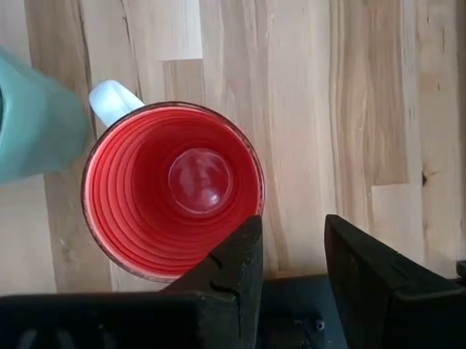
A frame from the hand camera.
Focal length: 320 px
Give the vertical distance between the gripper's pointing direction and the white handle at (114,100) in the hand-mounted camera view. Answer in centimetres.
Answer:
up by 3.6cm
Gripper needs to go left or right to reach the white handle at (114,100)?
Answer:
left
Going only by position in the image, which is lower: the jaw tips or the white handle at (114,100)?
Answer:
the jaw tips
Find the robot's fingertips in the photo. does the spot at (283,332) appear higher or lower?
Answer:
lower
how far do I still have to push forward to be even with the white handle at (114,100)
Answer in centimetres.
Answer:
7.0cm
